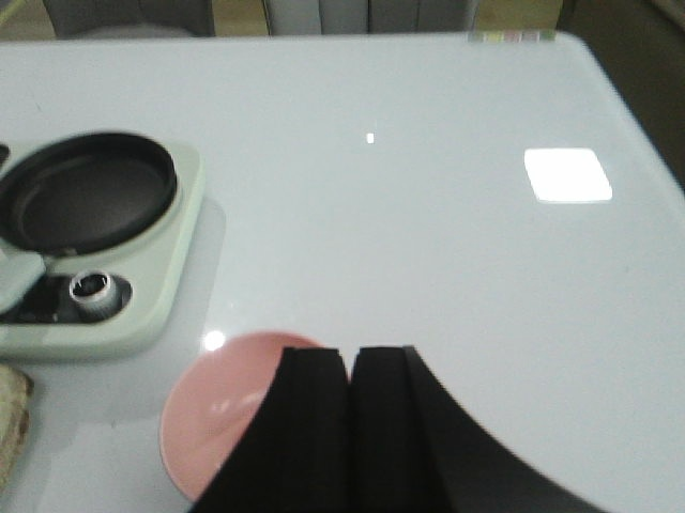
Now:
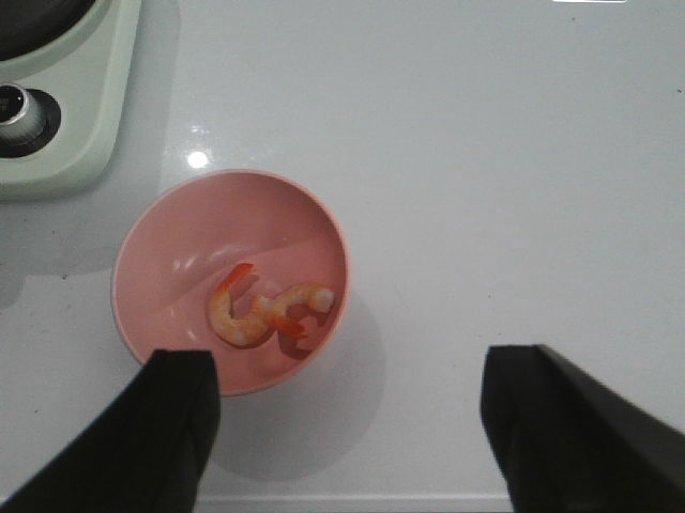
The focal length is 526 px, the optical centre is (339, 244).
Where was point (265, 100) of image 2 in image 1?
[288, 282]
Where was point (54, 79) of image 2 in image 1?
[130, 268]
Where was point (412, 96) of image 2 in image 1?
[404, 278]
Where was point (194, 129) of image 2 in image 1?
[231, 305]
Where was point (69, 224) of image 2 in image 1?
[122, 382]
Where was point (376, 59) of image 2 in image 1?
[375, 250]
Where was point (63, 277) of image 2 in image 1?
[112, 425]
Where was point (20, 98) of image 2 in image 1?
[105, 281]
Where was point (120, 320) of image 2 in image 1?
[164, 453]
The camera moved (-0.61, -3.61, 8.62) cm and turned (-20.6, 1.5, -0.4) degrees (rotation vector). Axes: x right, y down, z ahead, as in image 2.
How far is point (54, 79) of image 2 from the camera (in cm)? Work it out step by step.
Same point in image 1: (130, 268)
Lens distortion: small
Corrected for the turn = (130, 268) rotated by (20.6, -1.5, 0.4) degrees = (103, 71)
Parallax in x = 103 - 54 = 49 px
Pixels from centre = 103 - 339 = -236 px
Depth = (focal length × move right - pixels from centre × move ahead) / parallax = (526 × (-0.61) - (-236) × 8.62) / 49 = (-320.86 - (-2034.32)) / 49 = 1713.46 / 49 = 35.0 cm
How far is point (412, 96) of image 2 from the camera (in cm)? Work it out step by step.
Same point in image 1: (404, 278)
Lens distortion: small
Corrected for the turn = (404, 278) rotated by (20.6, -1.5, 0.4) degrees = (393, 85)
Parallax in x = 393 - 412 = -19 px
Pixels from centre = 393 - 339 = 54 px
Depth = (focal length × move right - pixels from centre × move ahead) / parallax = (526 × (-0.61) - 54 × 8.62) / (-19) = (-320.86 - 465.48) / (-19) = -786.34 / (-19) = 41.4 cm
